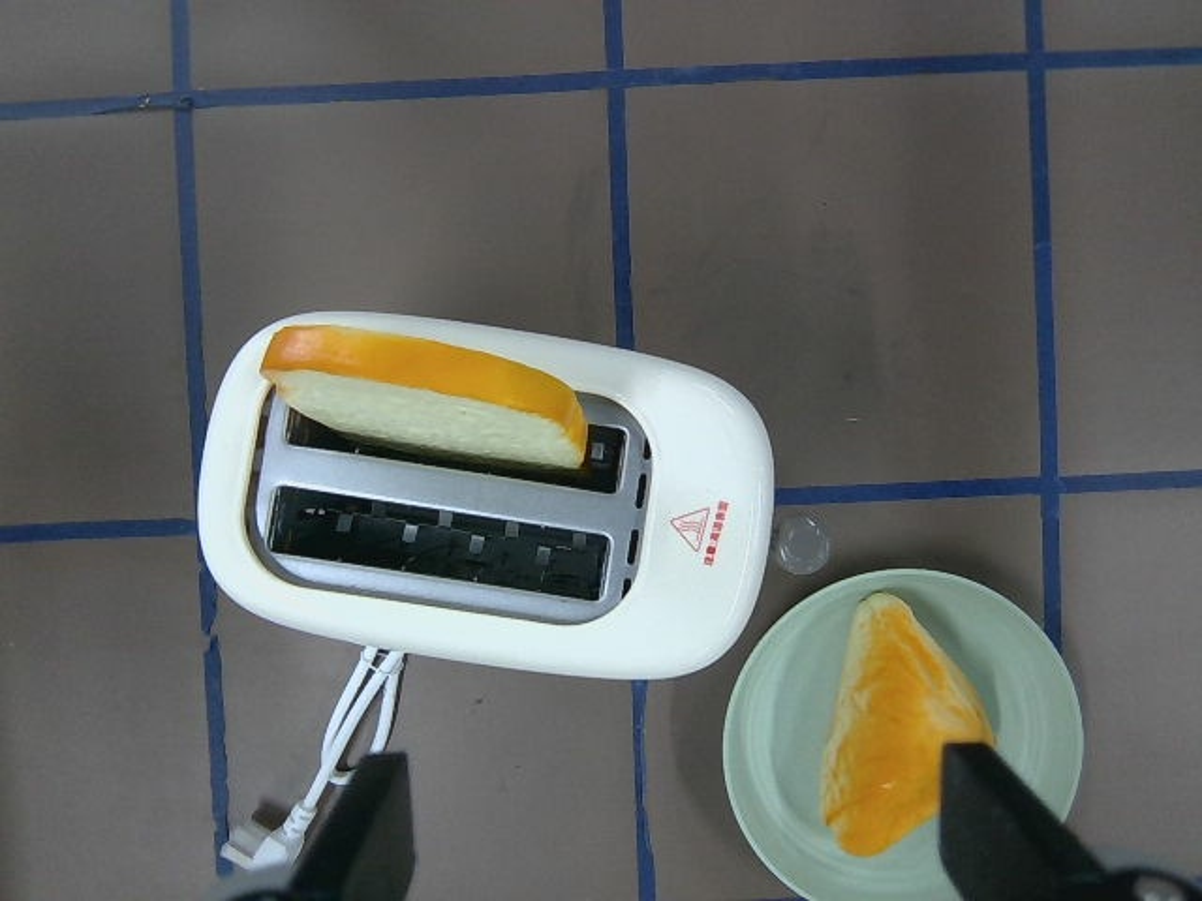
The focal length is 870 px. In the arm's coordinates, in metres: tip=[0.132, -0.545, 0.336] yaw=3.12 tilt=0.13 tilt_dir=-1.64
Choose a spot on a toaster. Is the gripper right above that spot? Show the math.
Toaster: pixel (615, 567)
Spot straight below the gripper: (636, 612)
Gap right in the picture ≈ -0.007 m
Gap up in the picture ≈ 0.017 m
Picture right, in the arm's axes = (cos(yaw), sin(yaw)) = (cos(3.12), sin(3.12)) = (-1.000, 0.022)
Picture up, in the arm's axes = (-sin(yaw), cos(yaw)) = (-0.022, -1.000)
Move = gap right * picture right + gap up * picture up = -0.007 * (-1.000, 0.022) + 0.017 * (-0.022, -1.000) = (0.007, -0.017) m
New position = tip + move = (0.132, -0.545) + (0.007, -0.017) = (0.139, -0.562) m
Distance to move = sqrt(0.007^2 + (-0.017)^2) = 0.018 m
Lined up (within 0.02 m)? 0.018 < 0.02, so yes
